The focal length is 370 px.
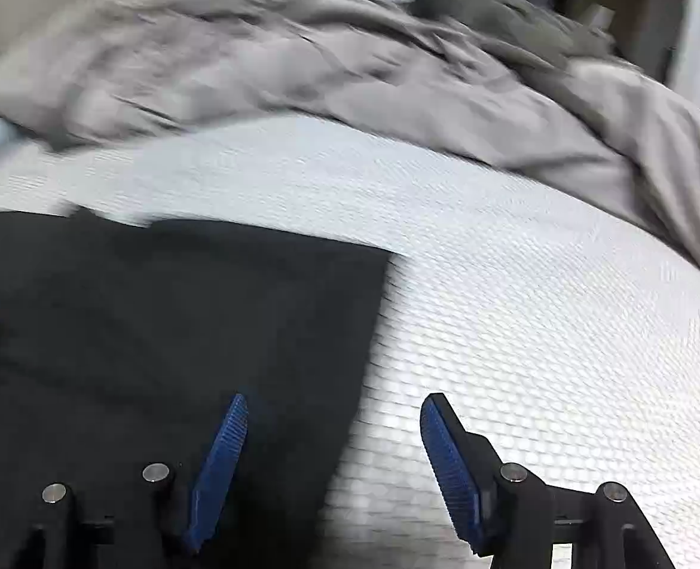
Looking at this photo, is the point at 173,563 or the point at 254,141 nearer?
the point at 173,563

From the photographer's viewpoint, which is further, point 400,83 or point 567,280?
point 400,83

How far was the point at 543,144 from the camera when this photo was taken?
39.8cm

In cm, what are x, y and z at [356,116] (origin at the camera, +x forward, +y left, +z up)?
(48.8, -1.2, 23.8)

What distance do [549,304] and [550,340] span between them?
0.123ft

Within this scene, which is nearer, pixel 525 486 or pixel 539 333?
pixel 525 486

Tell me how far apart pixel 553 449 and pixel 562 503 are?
129 millimetres

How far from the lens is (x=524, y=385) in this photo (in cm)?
20.0

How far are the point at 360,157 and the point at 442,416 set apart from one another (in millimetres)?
375

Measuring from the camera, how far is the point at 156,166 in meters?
0.41

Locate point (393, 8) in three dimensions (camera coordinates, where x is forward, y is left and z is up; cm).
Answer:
(48.5, -7.9, 45.9)

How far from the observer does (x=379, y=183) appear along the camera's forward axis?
0.38 meters

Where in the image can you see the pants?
[172,316]

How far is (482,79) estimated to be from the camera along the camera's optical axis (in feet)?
1.45

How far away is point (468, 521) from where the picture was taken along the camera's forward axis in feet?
0.21

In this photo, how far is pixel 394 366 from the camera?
0.670 feet

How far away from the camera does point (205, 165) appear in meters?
0.41

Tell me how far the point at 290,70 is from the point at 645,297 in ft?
1.80
